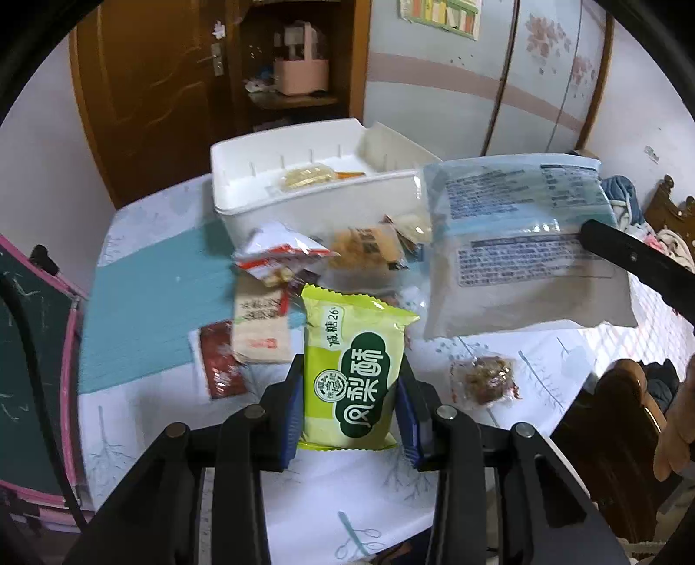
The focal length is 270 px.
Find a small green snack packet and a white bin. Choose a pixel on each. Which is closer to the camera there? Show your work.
Small green snack packet: pixel (352, 374), depth: about 10.1 cm
White bin: pixel (313, 196), depth: about 28.2 cm
Depths: 10.1 < 28.2
Closer to the camera: small green snack packet
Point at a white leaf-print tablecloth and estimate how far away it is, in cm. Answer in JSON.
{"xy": [369, 500], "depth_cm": 17.2}
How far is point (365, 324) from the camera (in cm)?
10.3
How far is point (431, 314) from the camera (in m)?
0.153
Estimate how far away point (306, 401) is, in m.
0.100
